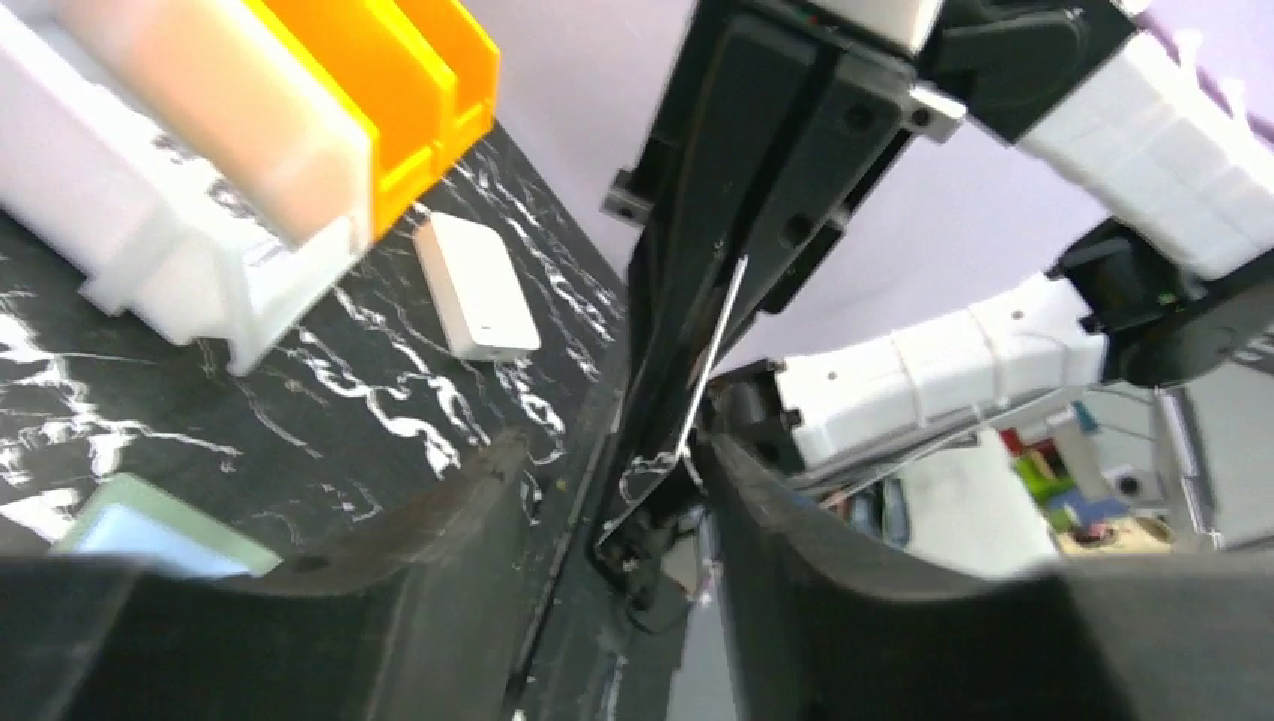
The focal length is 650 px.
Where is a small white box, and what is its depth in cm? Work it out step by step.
Position in the image: (484, 311)
Endpoints: (451, 216), (501, 361)
Apparent span = √((501 - 451)² + (361 - 216)²) = 153 px
Real span ≈ 11.1 cm
Distance from the camera = focal length · real span / apparent span = 650 · 11.1 / 153 = 47.2 cm
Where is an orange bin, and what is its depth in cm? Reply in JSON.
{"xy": [400, 56], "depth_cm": 40.6}
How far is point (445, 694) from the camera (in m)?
0.068
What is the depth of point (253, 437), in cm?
29.2
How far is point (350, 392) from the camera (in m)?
0.347
